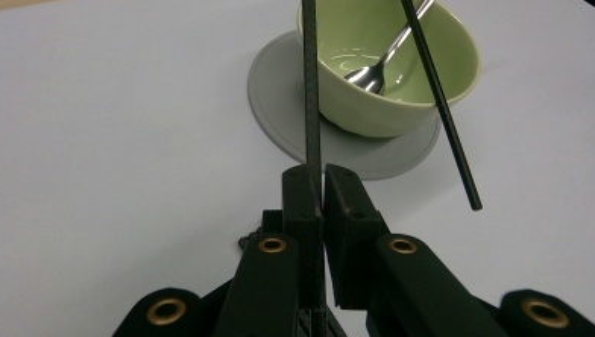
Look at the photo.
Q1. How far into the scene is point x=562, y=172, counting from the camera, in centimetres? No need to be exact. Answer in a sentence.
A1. Point x=562, y=172 sits 28 centimetres from the camera.

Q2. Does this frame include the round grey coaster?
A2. yes

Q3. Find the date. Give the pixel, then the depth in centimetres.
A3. I'd need a view that shows the date, and this one doesn't.

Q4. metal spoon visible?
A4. yes

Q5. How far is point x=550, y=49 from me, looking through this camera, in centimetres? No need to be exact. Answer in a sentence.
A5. From the lens, point x=550, y=49 is about 37 centimetres away.

